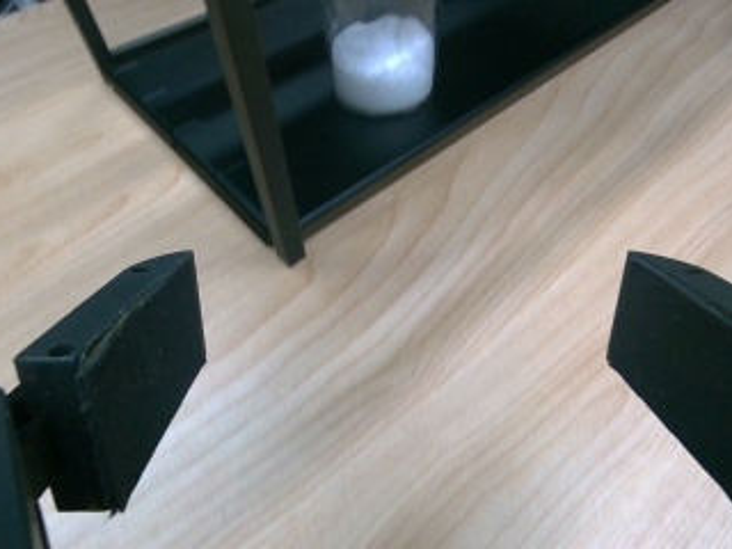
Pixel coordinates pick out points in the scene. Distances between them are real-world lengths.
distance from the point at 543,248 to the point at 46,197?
A straight line from the point at 543,248 to the point at 46,197 would be 26.9 cm long.
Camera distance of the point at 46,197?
From where the picture was taken, the point at 46,197 is about 27.7 cm away.
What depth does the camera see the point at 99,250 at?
The point at 99,250 has a depth from the camera of 25.1 cm.
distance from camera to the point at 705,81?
The point at 705,81 lies at roughly 32.6 cm from the camera.
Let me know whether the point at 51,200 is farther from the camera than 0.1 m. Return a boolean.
True
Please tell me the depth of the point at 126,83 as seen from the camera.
The estimated depth of the point at 126,83 from the camera is 32.1 cm.
